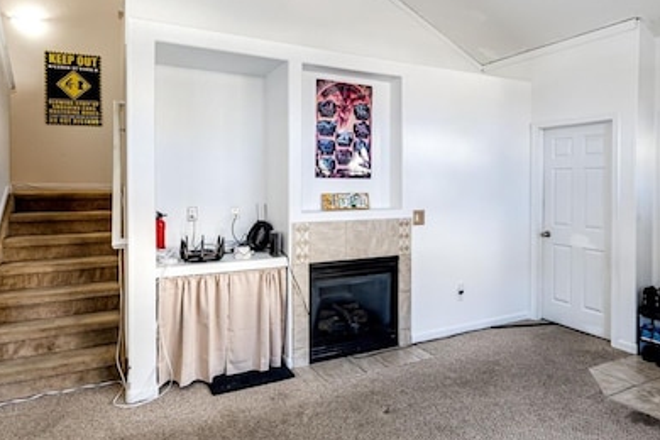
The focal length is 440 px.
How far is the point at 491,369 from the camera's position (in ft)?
11.8

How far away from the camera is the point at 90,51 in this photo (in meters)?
5.98

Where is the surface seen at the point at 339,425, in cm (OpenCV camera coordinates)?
(6, 124, 280)

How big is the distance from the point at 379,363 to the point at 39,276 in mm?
2953

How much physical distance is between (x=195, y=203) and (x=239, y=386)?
4.88ft

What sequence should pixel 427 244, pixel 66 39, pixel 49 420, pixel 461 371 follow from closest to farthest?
pixel 49 420, pixel 461 371, pixel 427 244, pixel 66 39

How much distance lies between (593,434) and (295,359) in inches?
82.2

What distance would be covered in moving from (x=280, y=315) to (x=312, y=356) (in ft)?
1.47

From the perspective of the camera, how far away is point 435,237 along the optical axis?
431 cm

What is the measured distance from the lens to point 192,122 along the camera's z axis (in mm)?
3683

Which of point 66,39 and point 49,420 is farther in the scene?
point 66,39

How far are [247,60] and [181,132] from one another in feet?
2.67

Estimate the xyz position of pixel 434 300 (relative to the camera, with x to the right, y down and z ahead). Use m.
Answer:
(1.01, 0.76, 4.33)

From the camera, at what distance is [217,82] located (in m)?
3.76

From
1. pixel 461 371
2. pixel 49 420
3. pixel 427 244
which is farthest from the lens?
pixel 427 244

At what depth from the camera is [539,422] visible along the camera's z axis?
2828mm

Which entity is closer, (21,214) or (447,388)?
(447,388)

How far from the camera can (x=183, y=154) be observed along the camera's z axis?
3.69m

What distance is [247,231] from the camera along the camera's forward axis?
400 cm

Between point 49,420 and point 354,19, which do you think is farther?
point 354,19

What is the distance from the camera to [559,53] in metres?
4.32

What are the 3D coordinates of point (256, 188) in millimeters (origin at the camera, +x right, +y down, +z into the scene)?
(-659, -298, 4033)

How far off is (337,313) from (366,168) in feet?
4.50
